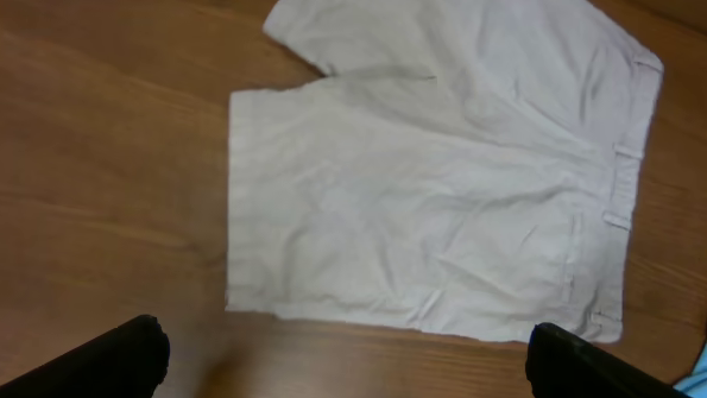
Operator: which one closer to camera, point column 695, row 248 or point column 51, row 102?
Robot: Point column 51, row 102
Operator: From this vantage point, how far off is point column 611, row 111?
Robot: Approximately 22.5 inches
Operator: Depth of point column 582, row 17 from the viewer?
Robot: Approximately 22.8 inches
Operator: Let me know the depth of point column 436, row 133.
Robot: Approximately 20.0 inches
